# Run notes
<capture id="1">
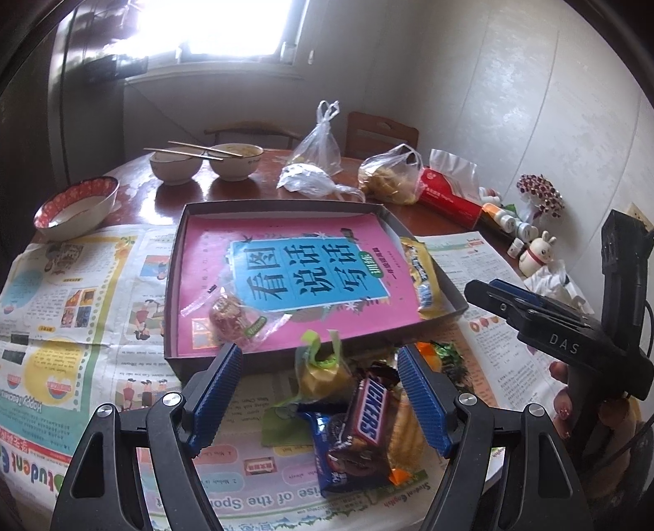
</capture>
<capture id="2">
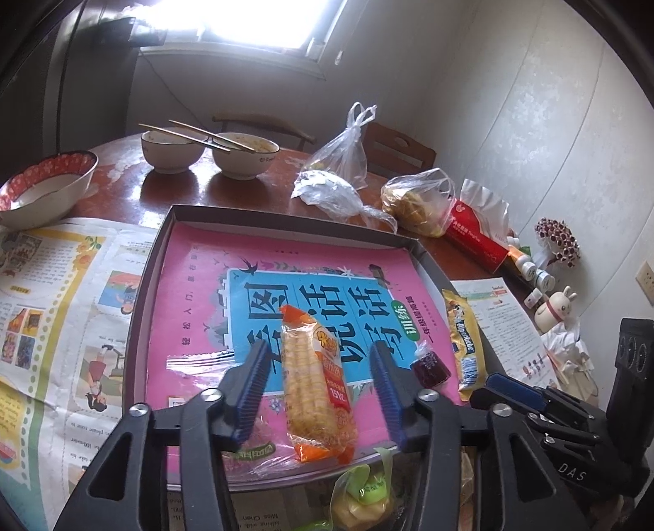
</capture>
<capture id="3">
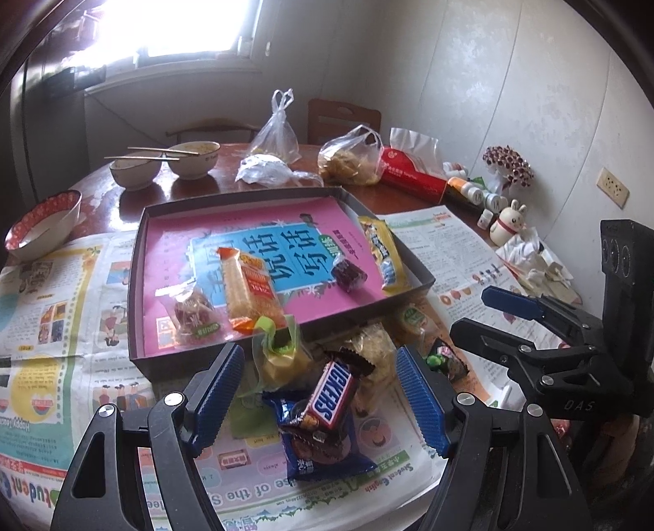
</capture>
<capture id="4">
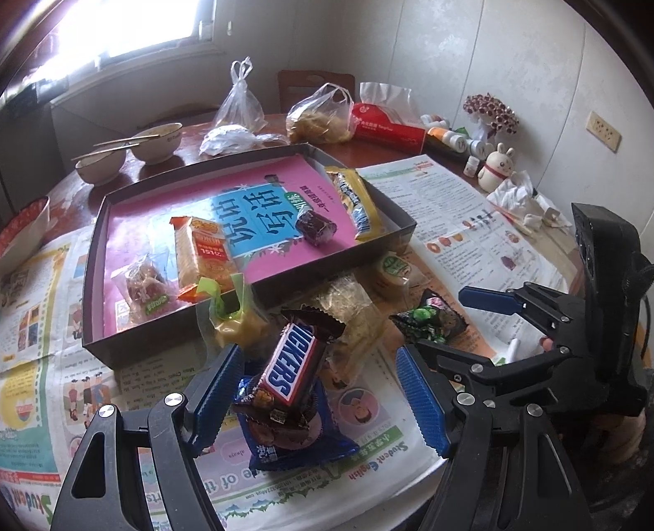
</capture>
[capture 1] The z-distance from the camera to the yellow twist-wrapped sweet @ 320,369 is 16 centimetres.
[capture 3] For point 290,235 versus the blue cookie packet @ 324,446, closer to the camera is the blue cookie packet @ 324,446.
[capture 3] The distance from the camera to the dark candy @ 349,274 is 26 centimetres.
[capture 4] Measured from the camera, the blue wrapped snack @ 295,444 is 11 centimetres away.
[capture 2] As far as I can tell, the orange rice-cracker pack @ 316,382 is 13 centimetres from the camera.
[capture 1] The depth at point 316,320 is 24 centimetres.
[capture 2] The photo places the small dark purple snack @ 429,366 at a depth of 18 centimetres.
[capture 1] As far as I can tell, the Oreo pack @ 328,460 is 13 centimetres from the camera.
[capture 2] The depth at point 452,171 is 109 centimetres.
